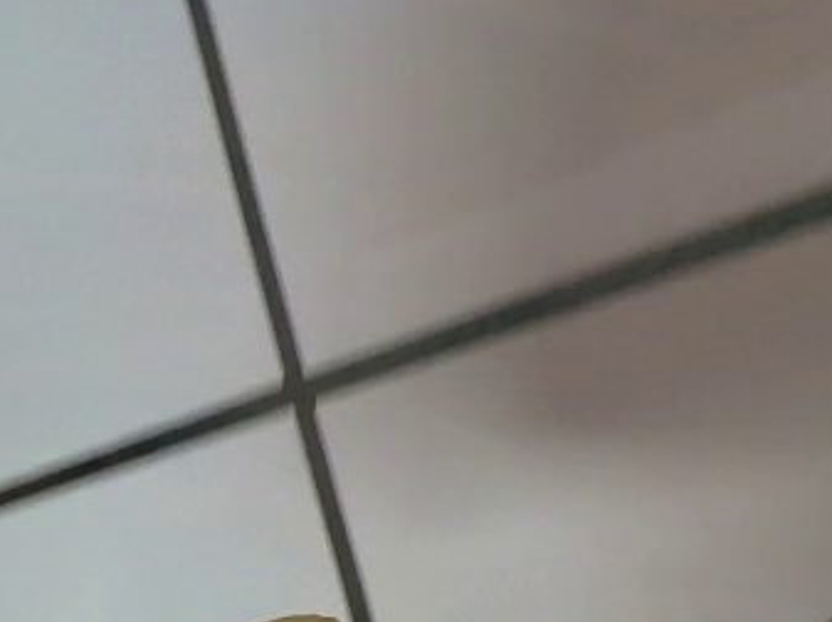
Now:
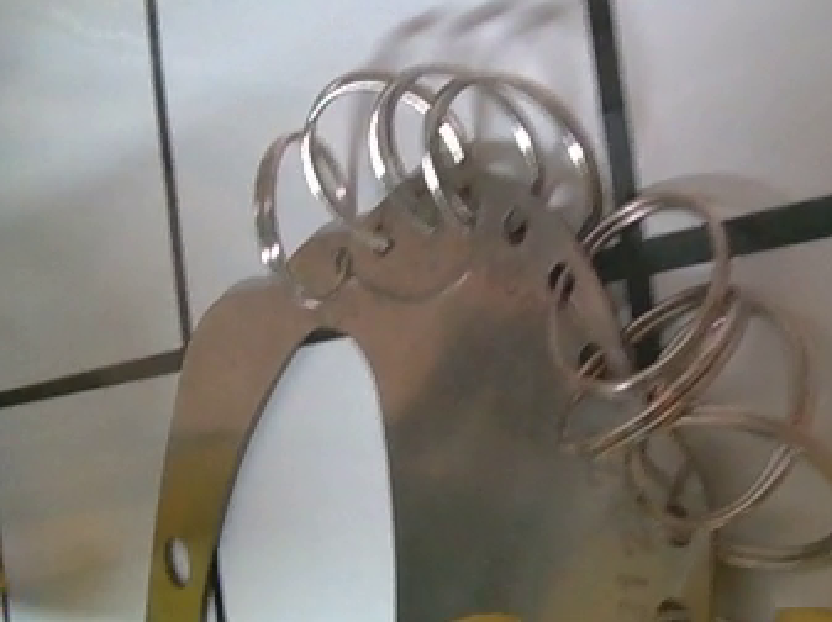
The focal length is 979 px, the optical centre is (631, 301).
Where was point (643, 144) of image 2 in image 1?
out of view
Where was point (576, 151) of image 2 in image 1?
out of view
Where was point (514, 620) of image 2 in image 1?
on the gripper
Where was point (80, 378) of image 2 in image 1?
out of view
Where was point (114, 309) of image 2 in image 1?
out of view
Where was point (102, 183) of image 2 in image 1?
out of view
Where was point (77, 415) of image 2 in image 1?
out of view
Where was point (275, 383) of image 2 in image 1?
out of view
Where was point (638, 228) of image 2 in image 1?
out of view
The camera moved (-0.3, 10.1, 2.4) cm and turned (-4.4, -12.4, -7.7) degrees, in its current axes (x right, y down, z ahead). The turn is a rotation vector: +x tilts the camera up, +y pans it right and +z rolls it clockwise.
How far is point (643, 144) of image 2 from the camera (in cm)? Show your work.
Same point in image 1: out of view, so can't triangulate
Depth ≈ 10.6 cm
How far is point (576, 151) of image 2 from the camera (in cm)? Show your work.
Same point in image 1: out of view, so can't triangulate
Depth ≈ 11.2 cm
